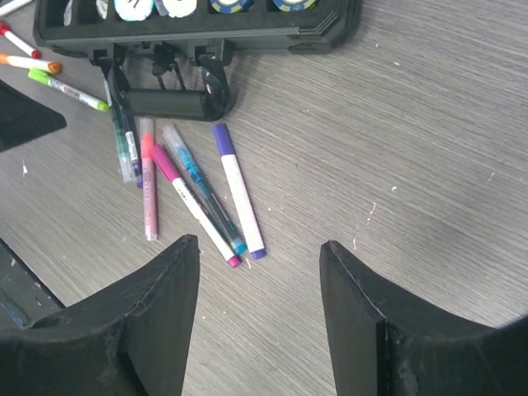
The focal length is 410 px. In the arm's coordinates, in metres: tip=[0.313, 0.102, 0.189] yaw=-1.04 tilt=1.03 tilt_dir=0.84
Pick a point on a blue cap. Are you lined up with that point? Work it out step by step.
Blue cap: at (221, 132)
Going straight down, the gripper lands at: (369, 240)
Gap right in the image ≈ -0.125 m
Gap up in the image ≈ 0.094 m
Image right, in the arm's axes = (cos(yaw), sin(yaw)) = (cos(-1.04), sin(-1.04)) = (0.506, -0.862)
Image up, in the arm's axes = (-sin(yaw), cos(yaw)) = (0.862, 0.506)
Move = gap right × image right + gap up × image up = -0.125 × (0.506, -0.862) + 0.094 × (0.862, 0.506) = (0.018, 0.155) m
Goal = tip + move = (0.313, 0.102) + (0.018, 0.155) = (0.331, 0.257) m
Distance to move = √(0.018² + 0.155²) = 0.156 m
Lined up (within 0.02 m)? 0.156 ≥ 0.02, so no
